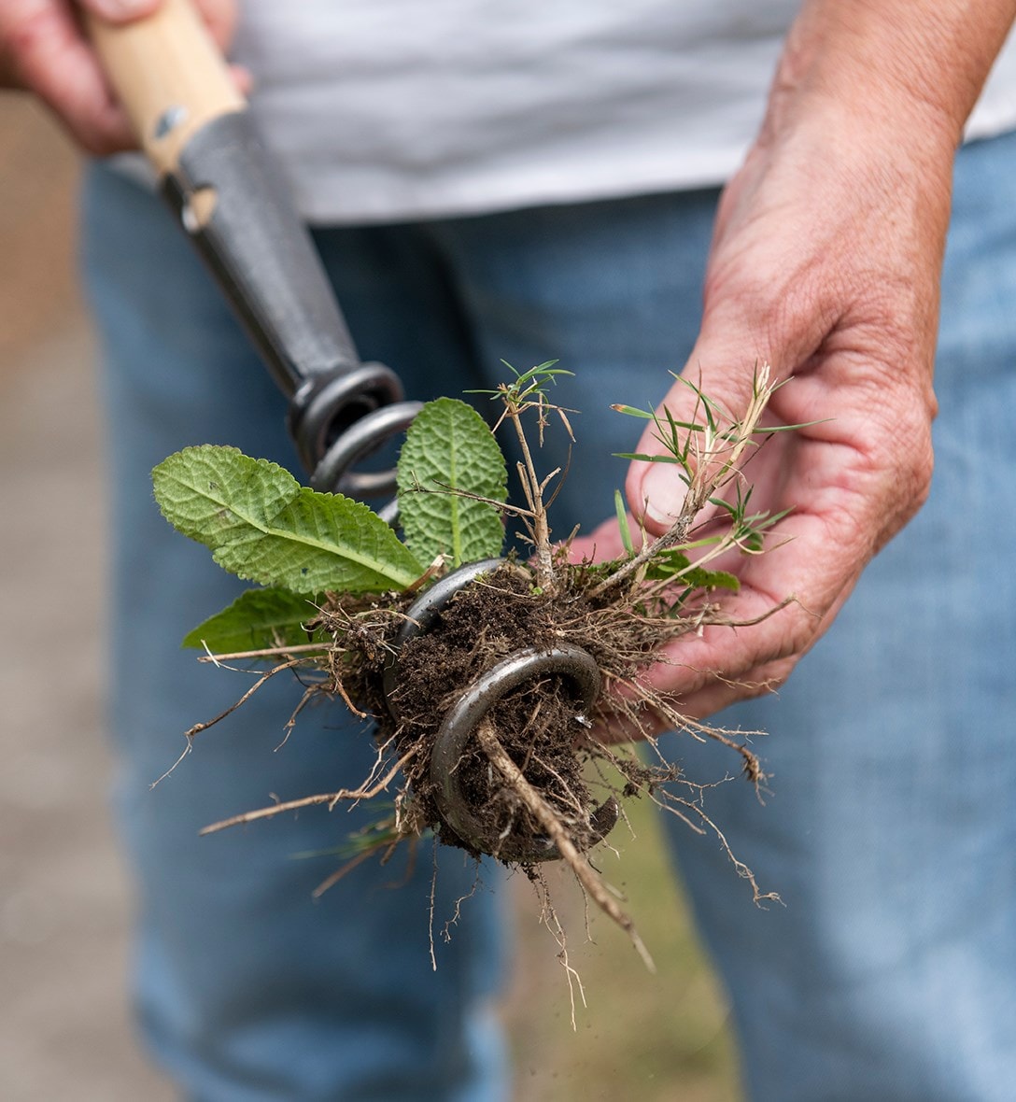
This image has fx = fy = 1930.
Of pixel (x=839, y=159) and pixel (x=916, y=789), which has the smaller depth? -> Pretty sure it's pixel (x=839, y=159).
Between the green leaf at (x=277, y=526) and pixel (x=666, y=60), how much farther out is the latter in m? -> Approximately 0.109 metres.
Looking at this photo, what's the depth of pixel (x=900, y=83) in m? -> 0.508 metres from the camera.
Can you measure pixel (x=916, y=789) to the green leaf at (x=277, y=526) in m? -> Approximately 0.247 metres.
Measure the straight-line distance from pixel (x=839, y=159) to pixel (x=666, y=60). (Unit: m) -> Estimated: 0.108 metres.
